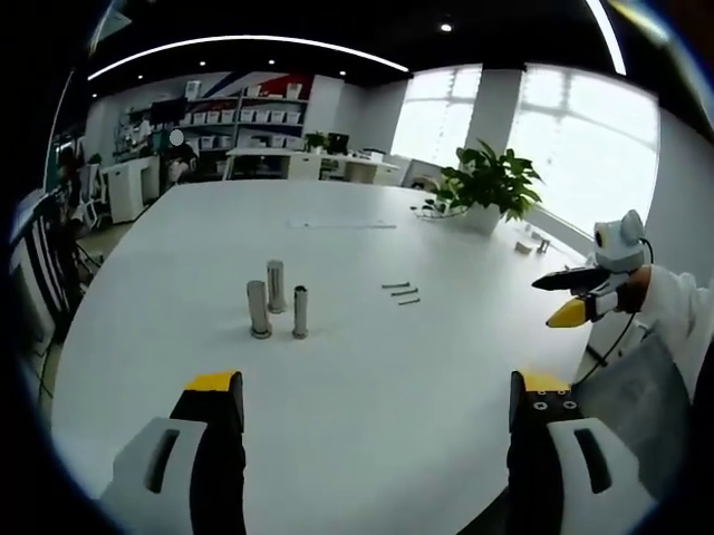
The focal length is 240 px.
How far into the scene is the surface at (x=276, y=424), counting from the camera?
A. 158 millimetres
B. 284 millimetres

A

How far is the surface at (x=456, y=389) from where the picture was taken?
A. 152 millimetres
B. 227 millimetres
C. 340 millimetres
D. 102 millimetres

B

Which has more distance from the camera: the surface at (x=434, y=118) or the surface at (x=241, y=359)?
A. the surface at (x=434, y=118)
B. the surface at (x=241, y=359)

A

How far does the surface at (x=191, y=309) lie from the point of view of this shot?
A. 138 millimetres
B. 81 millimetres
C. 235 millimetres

C

